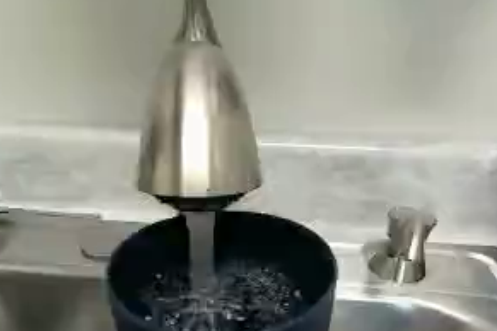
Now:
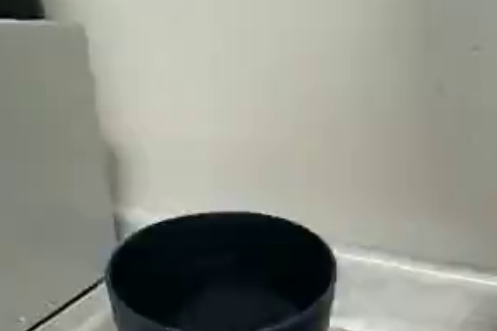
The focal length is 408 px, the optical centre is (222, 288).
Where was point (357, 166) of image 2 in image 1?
[38, 31]
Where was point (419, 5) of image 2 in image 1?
out of view
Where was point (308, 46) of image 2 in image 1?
out of view
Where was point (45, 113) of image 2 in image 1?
out of view
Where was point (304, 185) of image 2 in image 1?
out of view
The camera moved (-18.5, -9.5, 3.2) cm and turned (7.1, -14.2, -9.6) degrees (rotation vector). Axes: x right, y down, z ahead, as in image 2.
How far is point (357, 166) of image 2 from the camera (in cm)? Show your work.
Same point in image 1: (38, 31)
Lens distortion: small
Corrected for the turn = (38, 31) rotated by (-7.1, 14.2, 9.6) degrees = (192, 94)
Parallax in x = 192 - 357 = -165 px
Pixels from centre = 192 - 222 = -30 px
Depth = (focal length × move right - pixels from centre × move ahead) / parallax = (408 × (-18.5) - (-30) × 3.2) / (-165) = (-7548 - (-96)) / (-165) = -7452 / (-165) = 45.2 cm
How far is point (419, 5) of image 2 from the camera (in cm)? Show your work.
Same point in image 1: out of view, so can't triangulate
Depth ≈ 36.1 cm
